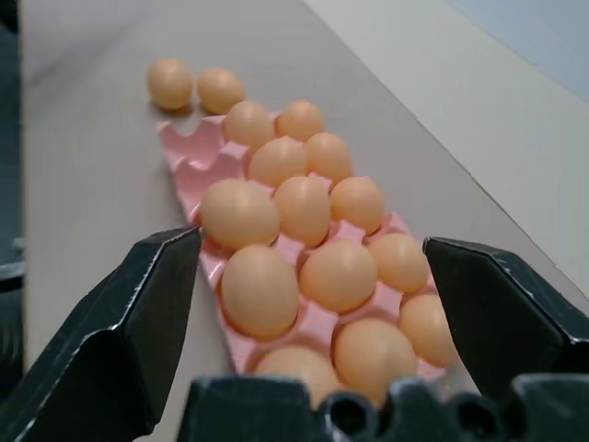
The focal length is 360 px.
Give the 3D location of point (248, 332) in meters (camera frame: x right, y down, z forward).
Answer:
(-0.021, 0.057, 0.184)

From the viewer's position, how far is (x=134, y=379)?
6.1cm

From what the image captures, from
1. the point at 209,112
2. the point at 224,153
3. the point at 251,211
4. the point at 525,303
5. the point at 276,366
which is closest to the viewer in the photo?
the point at 525,303

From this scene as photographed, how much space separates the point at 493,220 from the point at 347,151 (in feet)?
0.520

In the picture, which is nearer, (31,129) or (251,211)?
(251,211)

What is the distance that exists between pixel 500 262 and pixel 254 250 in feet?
0.446

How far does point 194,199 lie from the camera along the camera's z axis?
0.229 m

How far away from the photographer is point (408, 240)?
0.222 m

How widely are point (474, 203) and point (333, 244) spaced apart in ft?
0.656

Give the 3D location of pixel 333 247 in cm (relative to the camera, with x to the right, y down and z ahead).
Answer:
(2.5, 1.6, 20.7)

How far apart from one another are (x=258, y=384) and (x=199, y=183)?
0.225 meters

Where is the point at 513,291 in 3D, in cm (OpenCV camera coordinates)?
(4.1, 1.3, 6.7)

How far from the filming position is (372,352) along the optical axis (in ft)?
0.577

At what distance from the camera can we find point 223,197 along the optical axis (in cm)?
20.8

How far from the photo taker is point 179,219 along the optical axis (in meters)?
0.258

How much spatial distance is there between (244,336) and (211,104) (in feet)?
0.725

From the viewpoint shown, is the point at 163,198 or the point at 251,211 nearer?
the point at 251,211

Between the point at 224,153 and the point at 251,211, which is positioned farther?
the point at 224,153

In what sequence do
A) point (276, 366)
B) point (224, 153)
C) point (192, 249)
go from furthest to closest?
point (224, 153), point (276, 366), point (192, 249)

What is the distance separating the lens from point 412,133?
1.316 ft

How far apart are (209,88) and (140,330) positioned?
0.968 feet

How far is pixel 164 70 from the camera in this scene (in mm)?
307

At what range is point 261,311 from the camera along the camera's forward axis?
181 millimetres
